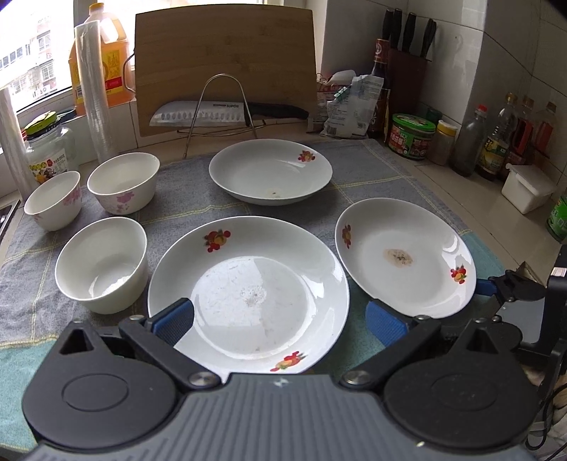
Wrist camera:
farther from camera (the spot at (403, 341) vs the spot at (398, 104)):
the spot at (398, 104)
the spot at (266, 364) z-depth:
19 centimeters
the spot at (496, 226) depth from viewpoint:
37 centimeters
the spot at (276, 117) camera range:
47 centimeters
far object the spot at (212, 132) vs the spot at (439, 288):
the spot at (212, 132)
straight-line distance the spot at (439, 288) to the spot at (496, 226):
26 centimeters
